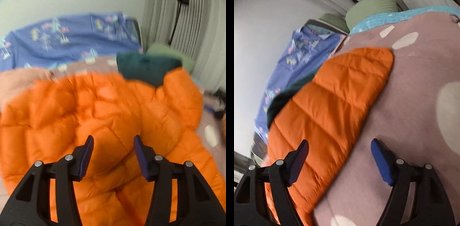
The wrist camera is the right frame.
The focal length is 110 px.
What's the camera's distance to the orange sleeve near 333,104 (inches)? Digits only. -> 7.0
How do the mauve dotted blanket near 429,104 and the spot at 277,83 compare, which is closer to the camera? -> mauve dotted blanket near 429,104
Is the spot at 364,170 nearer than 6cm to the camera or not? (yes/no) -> No.
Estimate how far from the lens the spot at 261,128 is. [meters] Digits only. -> 0.998
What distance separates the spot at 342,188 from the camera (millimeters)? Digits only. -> 145
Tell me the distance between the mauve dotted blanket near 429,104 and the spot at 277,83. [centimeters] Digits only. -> 114.7
